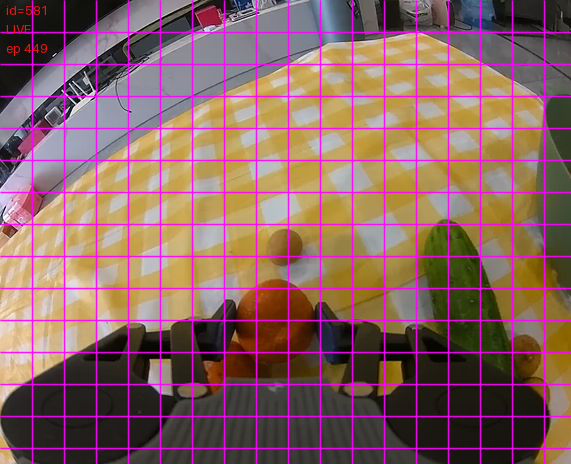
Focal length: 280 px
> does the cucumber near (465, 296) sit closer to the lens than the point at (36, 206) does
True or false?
True.
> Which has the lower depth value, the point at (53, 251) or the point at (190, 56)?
point at (53, 251)
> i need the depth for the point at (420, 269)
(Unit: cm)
16.9
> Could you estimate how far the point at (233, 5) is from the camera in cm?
123.7
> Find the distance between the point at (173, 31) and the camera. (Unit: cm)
127.4
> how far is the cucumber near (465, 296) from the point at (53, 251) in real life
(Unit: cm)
45.5
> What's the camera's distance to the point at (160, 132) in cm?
36.9
